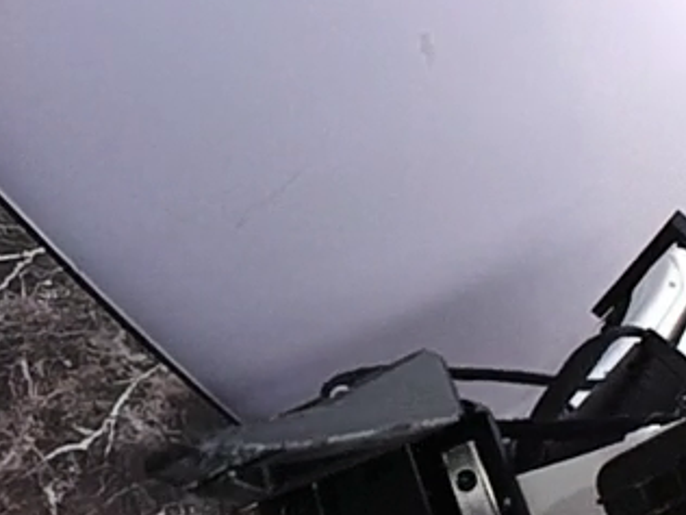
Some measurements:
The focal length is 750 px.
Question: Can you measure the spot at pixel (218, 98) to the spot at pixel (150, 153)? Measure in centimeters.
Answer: 10.0 centimeters

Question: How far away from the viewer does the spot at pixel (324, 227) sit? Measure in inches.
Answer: 28.5 inches

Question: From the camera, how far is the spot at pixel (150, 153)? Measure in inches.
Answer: 30.2 inches

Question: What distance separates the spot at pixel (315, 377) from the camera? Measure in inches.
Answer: 30.2 inches

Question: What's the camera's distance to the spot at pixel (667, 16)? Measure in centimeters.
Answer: 58.3 centimeters

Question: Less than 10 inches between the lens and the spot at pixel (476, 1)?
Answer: No

